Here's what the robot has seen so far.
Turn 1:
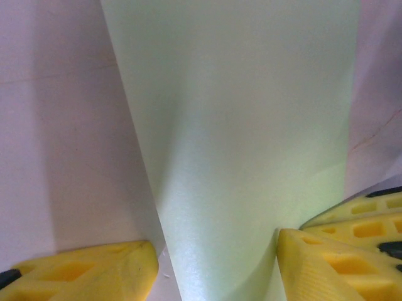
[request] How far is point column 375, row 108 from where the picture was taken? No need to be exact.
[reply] approx. 10 centimetres
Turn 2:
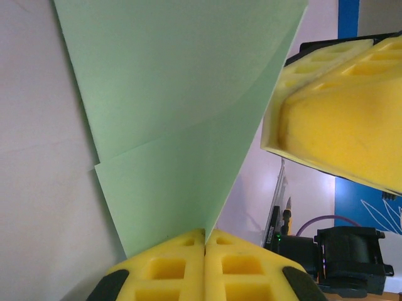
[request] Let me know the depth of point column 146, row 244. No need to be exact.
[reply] approx. 8 centimetres
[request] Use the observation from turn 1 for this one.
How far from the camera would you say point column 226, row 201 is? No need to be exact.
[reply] approx. 9 centimetres
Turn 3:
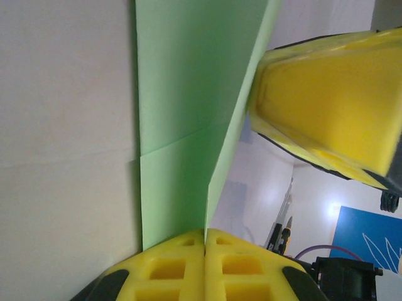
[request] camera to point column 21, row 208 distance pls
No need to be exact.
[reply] approx. 4 centimetres
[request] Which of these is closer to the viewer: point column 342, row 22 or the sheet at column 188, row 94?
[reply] the sheet at column 188, row 94
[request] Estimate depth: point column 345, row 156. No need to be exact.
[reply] approx. 7 centimetres
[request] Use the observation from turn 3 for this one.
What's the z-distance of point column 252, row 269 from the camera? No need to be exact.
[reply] approx. 7 centimetres
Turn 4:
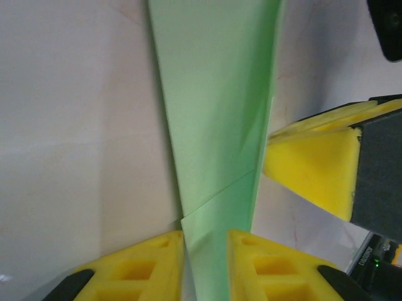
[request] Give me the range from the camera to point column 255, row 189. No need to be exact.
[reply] approx. 12 centimetres
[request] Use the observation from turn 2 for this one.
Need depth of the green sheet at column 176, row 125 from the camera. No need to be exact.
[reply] approx. 7 centimetres
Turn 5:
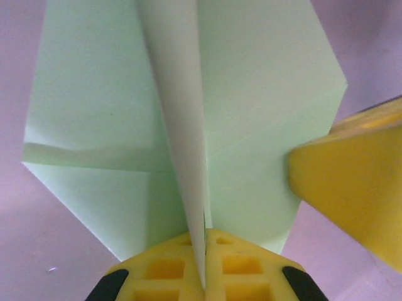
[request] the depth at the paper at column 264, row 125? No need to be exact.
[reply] approx. 9 centimetres
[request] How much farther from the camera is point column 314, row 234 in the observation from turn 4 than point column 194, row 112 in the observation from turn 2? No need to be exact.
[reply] 12 centimetres
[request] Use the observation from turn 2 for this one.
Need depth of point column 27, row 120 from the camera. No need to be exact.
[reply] approx. 6 centimetres
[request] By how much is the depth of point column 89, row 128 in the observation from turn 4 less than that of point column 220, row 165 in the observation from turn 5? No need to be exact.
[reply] 2 centimetres
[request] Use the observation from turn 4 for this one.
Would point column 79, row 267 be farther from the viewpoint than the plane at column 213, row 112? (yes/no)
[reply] no
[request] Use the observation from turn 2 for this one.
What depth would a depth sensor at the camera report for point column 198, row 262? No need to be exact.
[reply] approx. 7 centimetres
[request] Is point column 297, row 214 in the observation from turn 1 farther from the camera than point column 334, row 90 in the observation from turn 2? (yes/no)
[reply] yes
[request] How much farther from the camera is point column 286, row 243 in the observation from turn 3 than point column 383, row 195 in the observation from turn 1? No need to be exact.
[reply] 41 centimetres
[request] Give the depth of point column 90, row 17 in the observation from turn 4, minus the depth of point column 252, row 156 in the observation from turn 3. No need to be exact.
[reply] -13 centimetres
